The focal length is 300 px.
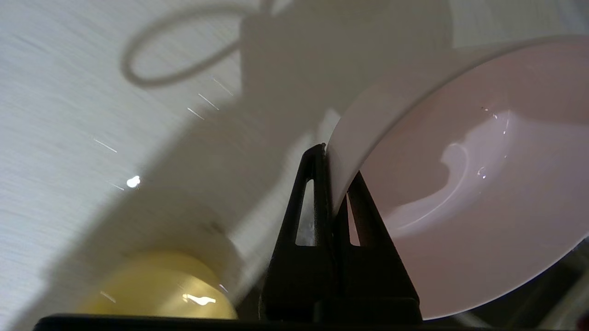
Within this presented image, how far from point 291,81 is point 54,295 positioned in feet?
0.870

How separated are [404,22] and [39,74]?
28.9 cm

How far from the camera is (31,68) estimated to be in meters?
0.201

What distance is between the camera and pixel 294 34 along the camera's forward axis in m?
0.241

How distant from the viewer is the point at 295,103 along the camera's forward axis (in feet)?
0.844

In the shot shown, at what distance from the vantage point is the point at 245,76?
23.9cm

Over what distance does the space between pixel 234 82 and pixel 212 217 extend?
0.385 feet

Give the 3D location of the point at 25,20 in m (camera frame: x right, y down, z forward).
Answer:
(-0.175, -0.097, 0.193)

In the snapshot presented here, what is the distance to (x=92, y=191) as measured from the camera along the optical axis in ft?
0.760

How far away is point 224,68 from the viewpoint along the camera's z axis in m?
0.233

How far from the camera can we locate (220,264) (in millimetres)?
277

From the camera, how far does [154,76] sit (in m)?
0.221

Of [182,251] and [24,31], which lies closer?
[24,31]

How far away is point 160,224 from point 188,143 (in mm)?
75

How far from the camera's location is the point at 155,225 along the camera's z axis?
9.91 inches

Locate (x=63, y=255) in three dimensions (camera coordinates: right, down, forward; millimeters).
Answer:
(-187, 69, 239)

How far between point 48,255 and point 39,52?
0.154 meters

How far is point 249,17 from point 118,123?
0.128 metres

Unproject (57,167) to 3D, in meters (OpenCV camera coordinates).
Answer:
(-0.177, -0.002, 0.221)

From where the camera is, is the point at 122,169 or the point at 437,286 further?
the point at 122,169

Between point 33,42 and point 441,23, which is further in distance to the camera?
point 441,23
